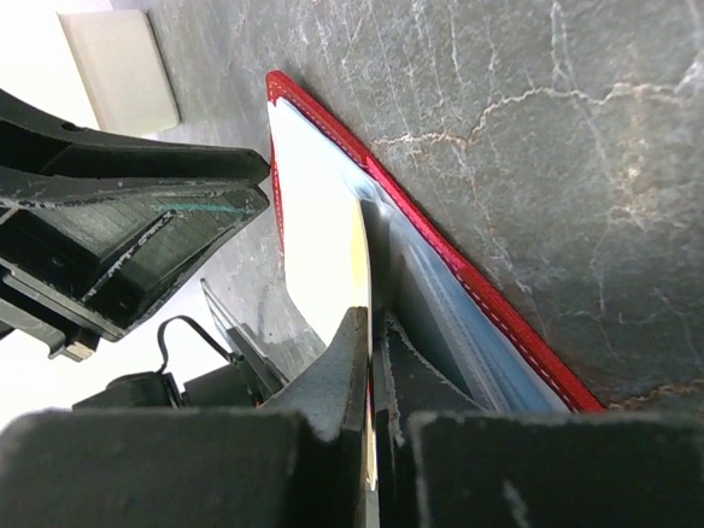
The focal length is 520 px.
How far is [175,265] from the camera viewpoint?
0.719 ft

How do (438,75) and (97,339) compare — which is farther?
(97,339)

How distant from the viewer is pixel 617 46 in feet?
0.213

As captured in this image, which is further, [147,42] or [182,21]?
[147,42]

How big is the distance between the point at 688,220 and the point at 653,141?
0.036 feet

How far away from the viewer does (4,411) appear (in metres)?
0.680

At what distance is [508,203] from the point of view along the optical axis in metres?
0.095

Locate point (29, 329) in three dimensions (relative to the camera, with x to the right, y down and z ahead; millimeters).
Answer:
(-124, 25, 206)

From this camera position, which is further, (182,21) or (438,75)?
(182,21)

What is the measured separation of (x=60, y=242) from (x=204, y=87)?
5.32 inches

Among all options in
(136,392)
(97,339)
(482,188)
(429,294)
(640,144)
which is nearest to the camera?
(640,144)

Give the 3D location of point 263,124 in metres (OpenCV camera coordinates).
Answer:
(-0.037, -0.058, 0.220)

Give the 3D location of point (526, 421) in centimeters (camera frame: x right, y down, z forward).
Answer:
(1.1, 1.0, 3.4)

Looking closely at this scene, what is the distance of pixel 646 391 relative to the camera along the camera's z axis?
0.080m

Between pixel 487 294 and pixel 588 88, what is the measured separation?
4.9 cm

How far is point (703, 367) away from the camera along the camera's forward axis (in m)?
0.069

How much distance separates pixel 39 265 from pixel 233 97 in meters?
0.111

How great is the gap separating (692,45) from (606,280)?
0.036 metres

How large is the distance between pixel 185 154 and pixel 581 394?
0.182 meters

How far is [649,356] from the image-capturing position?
77mm

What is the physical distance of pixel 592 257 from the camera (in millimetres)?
81

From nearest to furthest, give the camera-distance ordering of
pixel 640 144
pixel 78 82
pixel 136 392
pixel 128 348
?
pixel 640 144 < pixel 78 82 < pixel 136 392 < pixel 128 348

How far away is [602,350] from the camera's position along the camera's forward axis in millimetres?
86
